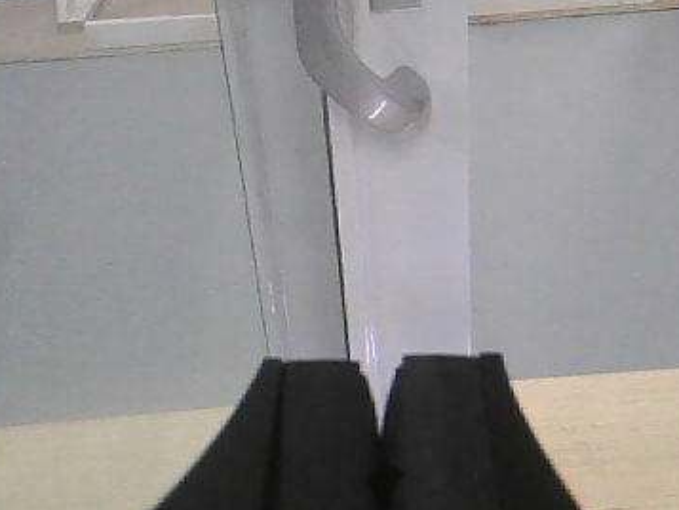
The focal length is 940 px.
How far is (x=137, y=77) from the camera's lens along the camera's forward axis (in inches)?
20.33

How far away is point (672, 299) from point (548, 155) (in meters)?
0.51

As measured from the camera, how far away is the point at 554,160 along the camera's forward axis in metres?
1.91

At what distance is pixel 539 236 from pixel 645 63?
823 mm

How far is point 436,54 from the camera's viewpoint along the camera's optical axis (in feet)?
1.59

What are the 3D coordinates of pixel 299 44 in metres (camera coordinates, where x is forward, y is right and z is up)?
(0.435, -0.019, 0.098)

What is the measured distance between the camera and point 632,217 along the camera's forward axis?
1719mm

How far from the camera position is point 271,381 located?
0.11 meters

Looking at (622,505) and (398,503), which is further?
(622,505)

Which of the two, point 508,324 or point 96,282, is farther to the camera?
point 508,324

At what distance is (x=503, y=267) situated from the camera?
162.2 centimetres

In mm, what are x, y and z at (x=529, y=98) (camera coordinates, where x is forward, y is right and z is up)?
(2164, 447, 367)

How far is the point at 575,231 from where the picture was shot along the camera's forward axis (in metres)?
1.70

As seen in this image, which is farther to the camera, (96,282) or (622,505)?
(622,505)

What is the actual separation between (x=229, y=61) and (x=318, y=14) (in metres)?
0.09

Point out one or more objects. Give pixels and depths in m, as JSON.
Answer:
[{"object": "handle", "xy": [364, 84], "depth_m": 0.447}, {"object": "stile", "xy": [411, 225], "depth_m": 0.544}]

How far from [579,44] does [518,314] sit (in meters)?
1.13

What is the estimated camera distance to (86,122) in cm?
53.7
